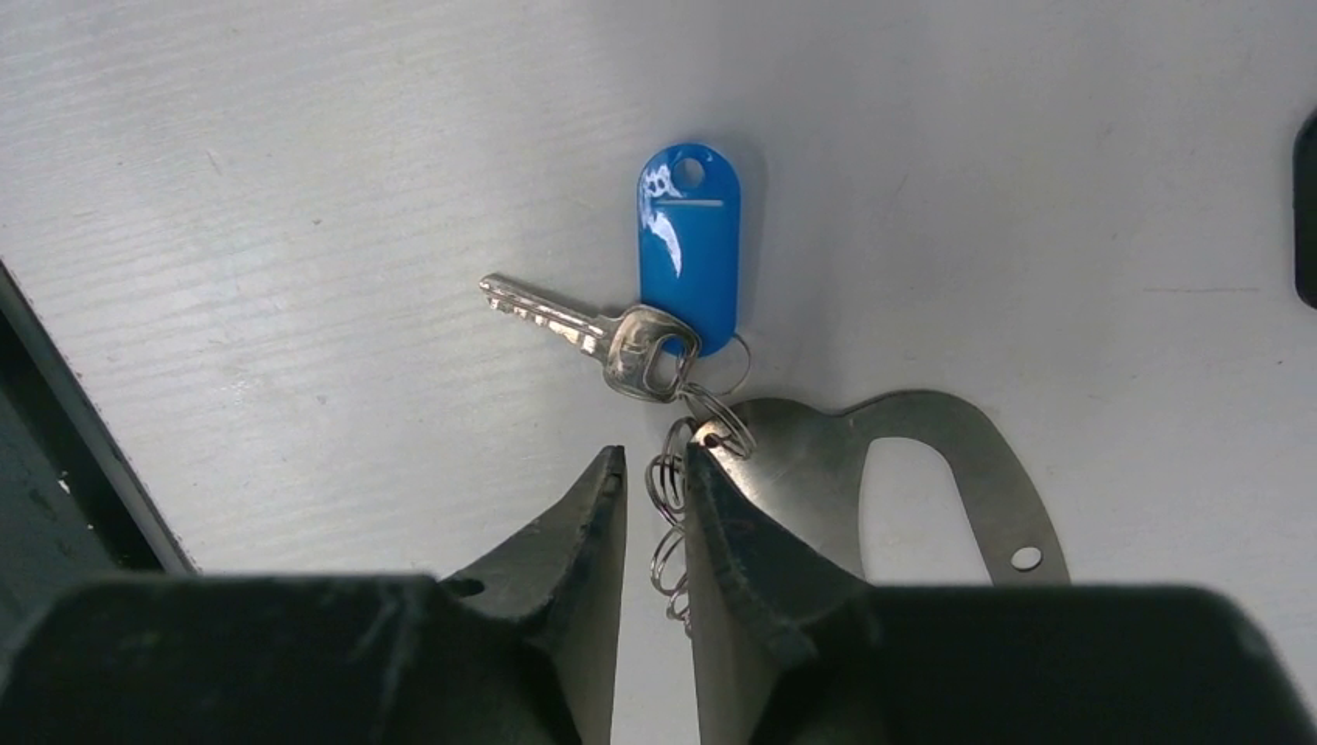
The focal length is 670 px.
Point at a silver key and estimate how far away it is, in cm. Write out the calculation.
Pixel: (618, 340)
Edge pixels: (485, 278), (687, 373)
Span in pixels = √((687 − 485)² + (373 − 278)²) = 223 px
Actual span ≈ 5.2 cm
Depth = focal length × actual span ÷ span in pixels = 670 × 5.2 ÷ 223 = 15.6 cm
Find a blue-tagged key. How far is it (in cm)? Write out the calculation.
Pixel: (688, 190)
Edge pixels: (689, 143), (689, 325)
Span in pixels = 325 − 143 = 182 px
Actual span ≈ 3.8 cm
Depth = focal length × actual span ÷ span in pixels = 670 × 3.8 ÷ 182 = 14.0 cm
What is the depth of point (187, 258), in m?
0.159
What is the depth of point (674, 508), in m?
0.179
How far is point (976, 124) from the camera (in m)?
0.137
